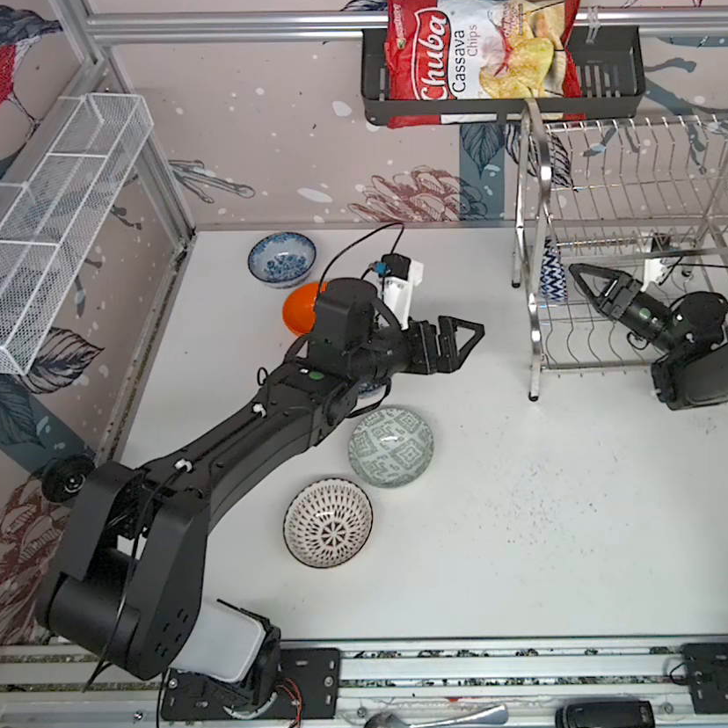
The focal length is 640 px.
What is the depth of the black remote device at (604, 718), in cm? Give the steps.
Real span ≈ 11.2 cm
Edges: (555, 723), (654, 713)
Apparent span = sqrt((654 - 555)^2 + (723 - 713)^2) = 100 px
Distance = focal length * real span / apparent span = 640 * 11.2 / 100 = 71.7 cm
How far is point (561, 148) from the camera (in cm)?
118.5
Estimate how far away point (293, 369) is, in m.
0.67
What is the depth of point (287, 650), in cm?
76.4
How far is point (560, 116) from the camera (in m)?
0.93
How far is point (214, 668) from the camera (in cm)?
58.9
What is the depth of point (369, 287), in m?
0.71
